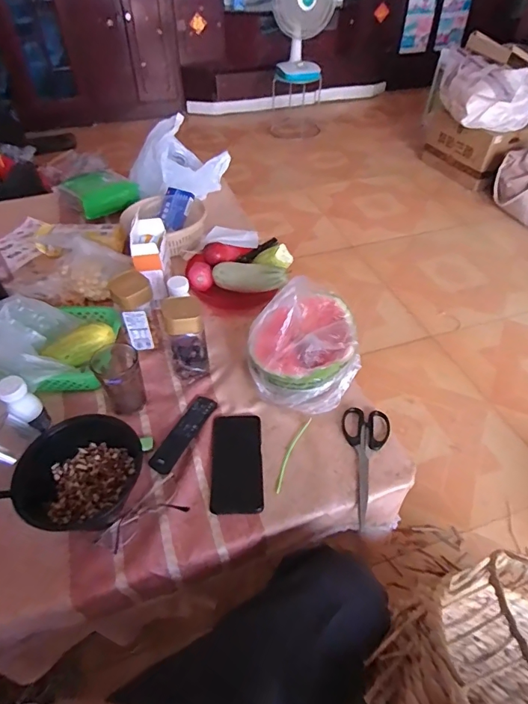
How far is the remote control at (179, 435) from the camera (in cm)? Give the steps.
Opposite edges: (209, 398), (155, 471)
True span parallel to the image plane ≈ 14.5 cm
Apparent span = √((209 - 155)² + (471 - 398)²) = 91 px
Focal length ≈ 420 px
Distance = focal length × true span / apparent span = 420 × 14.5 / 91 = 66.9 cm
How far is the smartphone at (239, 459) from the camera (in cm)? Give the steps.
Opposite edges: (236, 415), (236, 514)
True span parallel to the image plane ≈ 15.2 cm
Apparent span = 514 - 415 = 99 px
Distance = focal length × true span / apparent span = 420 × 15.2 / 99 = 64.5 cm
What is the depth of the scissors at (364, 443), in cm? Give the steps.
Opposite edges: (344, 412), (364, 530)
True span parallel to the image plane ≈ 18.2 cm
Apparent span = √((364 - 344)² + (530 - 412)²) = 120 px
Distance = focal length × true span / apparent span = 420 × 18.2 / 120 = 63.7 cm
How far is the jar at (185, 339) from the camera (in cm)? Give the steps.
Opposite edges: (178, 296), (194, 380)
True span parallel to the image plane ≈ 15.0 cm
Apparent span = √((194 - 178)² + (380 - 296)²) = 86 px
Distance = focal length × true span / apparent span = 420 × 15.0 / 86 = 73.3 cm
